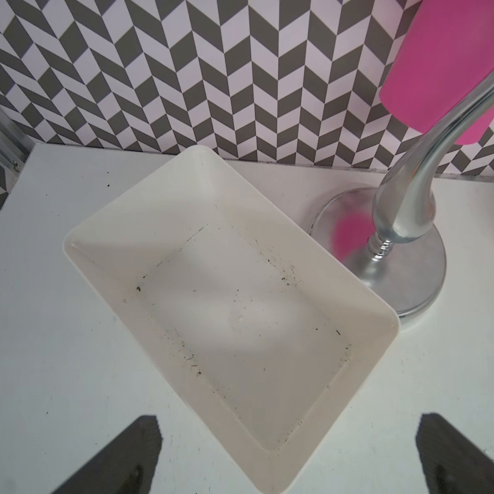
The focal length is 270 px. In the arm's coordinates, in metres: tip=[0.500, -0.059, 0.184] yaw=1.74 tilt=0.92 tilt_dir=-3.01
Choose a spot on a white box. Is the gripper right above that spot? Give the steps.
White box: pixel (264, 332)
Going straight down, the gripper lands at: (268, 415)
Offset right in the picture ≈ -0.003 m
Offset up in the picture ≈ 0.070 m
Picture right, in the arm's axes = (cos(yaw), sin(yaw)) = (cos(1.74), sin(1.74)) = (-0.168, 0.986)
Picture up, in the arm's axes = (-sin(yaw), cos(yaw)) = (-0.986, -0.168)
Move = offset right · picture right + offset up · picture up = -0.003 · (-0.168, 0.986) + 0.070 · (-0.986, -0.168) = (-0.069, -0.015) m
New position = tip + move = (0.500, -0.059) + (-0.069, -0.015) = (0.431, -0.074) m
Distance to move = √((-0.069)² + (-0.015)²) = 0.071 m
Lined up (within 0.02 m)? 0.071 ≥ 0.02, so no
